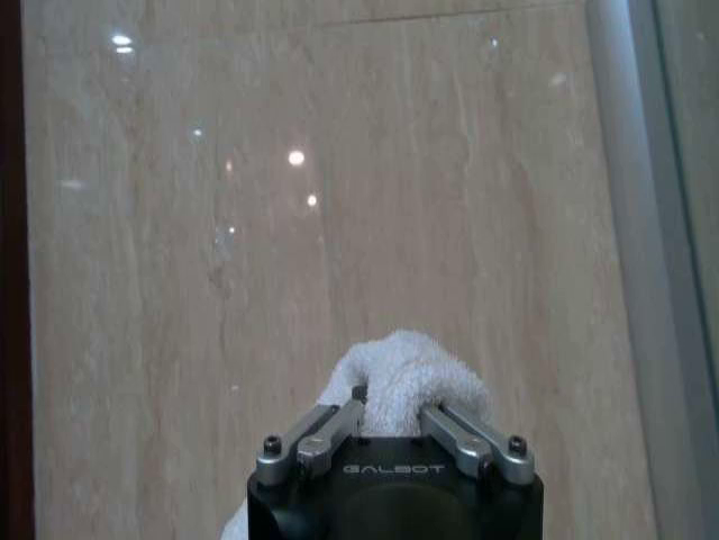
- what depth is the point at (294, 185) at
(A) 29.0 centimetres (B) 42.5 centimetres (C) 91.0 centimetres (D) 62.2 centimetres
- A
- Give me the range from the camera to the point at (481, 72).
(A) 29.8 centimetres (B) 21.2 centimetres
- A
- Work out how far the point at (121, 164) is from the camera's viewpoint.
(A) 15.6 centimetres (B) 28.8 centimetres
- B
- What's the depth to the point at (546, 132)?
(A) 29.8 centimetres (B) 82.9 centimetres (C) 41.9 centimetres (D) 58.9 centimetres
- A
